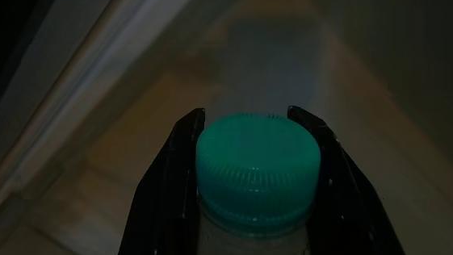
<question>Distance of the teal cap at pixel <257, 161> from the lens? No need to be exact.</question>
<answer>It's roughly 3 inches from the lens.</answer>
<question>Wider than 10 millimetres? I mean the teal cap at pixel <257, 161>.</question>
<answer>yes</answer>
